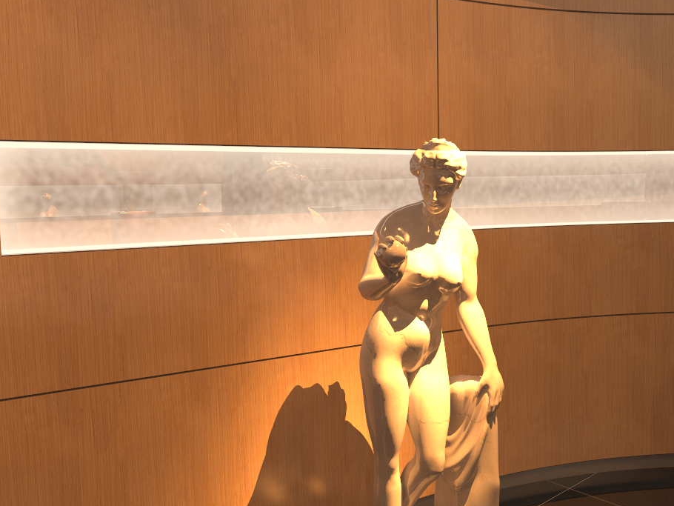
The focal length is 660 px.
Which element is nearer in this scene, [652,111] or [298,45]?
[298,45]

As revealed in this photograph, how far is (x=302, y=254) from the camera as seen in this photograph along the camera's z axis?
2912mm

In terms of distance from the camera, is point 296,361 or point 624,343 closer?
point 296,361

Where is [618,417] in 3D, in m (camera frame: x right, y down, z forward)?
(1.61, 0.94, 3.75)

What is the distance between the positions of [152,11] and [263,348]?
56.5 inches

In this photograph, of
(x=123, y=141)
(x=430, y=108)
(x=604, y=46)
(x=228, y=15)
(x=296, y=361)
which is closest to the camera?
(x=123, y=141)

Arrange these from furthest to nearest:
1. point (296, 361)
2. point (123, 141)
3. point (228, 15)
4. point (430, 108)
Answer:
point (430, 108) → point (296, 361) → point (228, 15) → point (123, 141)

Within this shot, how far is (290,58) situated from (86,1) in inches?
32.9

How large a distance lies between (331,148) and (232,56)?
0.59m

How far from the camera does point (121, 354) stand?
8.38 feet

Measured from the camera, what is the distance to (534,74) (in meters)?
3.46

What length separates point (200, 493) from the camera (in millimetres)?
2749

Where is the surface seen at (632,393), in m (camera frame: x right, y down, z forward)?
(1.69, 0.80, 3.75)

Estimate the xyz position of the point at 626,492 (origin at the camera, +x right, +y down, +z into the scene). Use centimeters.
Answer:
(157, 130, 356)

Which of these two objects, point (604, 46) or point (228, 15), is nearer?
point (228, 15)

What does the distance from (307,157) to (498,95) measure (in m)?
1.15

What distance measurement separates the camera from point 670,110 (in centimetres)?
364

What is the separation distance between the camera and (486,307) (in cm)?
345

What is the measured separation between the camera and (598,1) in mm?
3527

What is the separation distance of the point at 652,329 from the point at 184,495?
106 inches

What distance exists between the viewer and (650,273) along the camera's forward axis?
3.71 m

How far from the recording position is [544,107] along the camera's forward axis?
349cm

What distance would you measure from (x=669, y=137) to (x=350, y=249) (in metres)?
2.00
